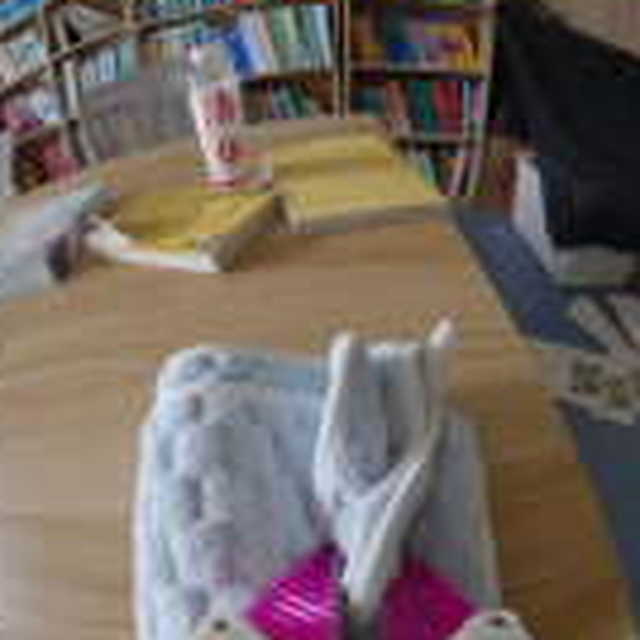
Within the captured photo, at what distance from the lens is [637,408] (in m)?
1.013

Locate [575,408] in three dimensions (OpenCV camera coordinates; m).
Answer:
(0.759, 0.238, 1.057)

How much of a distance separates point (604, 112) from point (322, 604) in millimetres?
1697

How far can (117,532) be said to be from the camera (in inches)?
8.62

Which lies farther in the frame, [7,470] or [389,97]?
[389,97]

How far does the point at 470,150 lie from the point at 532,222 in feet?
1.512

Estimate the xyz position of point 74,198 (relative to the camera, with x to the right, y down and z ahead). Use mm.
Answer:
(-373, -200, 535)

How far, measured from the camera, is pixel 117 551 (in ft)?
0.686

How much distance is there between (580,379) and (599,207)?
0.626 meters

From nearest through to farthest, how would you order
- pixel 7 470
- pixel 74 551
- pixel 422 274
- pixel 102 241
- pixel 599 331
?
pixel 74 551
pixel 7 470
pixel 422 274
pixel 102 241
pixel 599 331

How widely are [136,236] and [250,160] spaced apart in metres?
0.167

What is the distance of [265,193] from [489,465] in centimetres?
38.7

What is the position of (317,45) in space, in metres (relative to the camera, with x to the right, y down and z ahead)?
(-0.032, -1.106, 1.389)

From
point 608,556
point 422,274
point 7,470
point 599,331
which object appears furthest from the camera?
point 599,331

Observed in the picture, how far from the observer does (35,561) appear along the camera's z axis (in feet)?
0.657

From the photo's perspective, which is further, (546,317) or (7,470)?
(546,317)

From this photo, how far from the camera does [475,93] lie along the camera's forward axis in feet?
5.186

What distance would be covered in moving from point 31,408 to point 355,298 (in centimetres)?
31.0

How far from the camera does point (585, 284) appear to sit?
4.662 feet

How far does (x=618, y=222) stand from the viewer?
1.206 meters

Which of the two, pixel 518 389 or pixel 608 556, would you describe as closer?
pixel 608 556

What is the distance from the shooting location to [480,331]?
1.057 ft

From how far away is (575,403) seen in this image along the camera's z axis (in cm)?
105.7
